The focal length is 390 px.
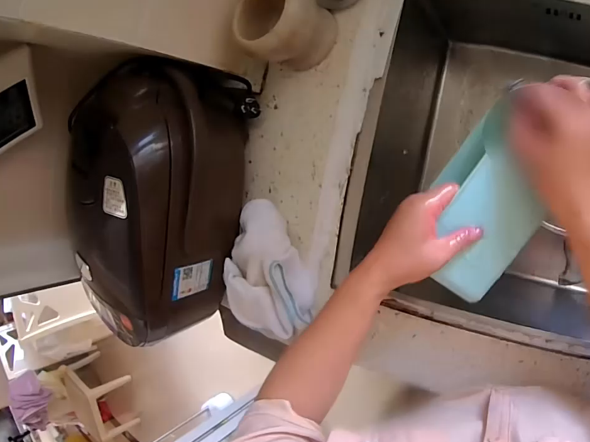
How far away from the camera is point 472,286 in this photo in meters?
0.35

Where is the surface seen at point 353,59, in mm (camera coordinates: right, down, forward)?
(64, -202, 449)

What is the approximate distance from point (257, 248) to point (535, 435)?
1.196 ft

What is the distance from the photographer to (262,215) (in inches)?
19.28

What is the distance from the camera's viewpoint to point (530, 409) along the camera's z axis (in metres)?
0.29

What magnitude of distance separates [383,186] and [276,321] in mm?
226

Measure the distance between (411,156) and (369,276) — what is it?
1.016 ft

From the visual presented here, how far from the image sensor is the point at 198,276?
47.3 cm

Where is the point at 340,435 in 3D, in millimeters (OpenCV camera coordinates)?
(27, 185, 296)

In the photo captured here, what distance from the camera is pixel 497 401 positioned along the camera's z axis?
324 millimetres

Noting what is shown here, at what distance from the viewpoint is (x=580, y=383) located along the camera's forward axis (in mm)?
330

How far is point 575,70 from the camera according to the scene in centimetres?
47.1

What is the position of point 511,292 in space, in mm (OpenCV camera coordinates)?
(350, 123, 557)

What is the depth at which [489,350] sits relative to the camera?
1.275 ft

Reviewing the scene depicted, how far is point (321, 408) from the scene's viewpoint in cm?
37.4

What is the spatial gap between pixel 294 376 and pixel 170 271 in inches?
7.09
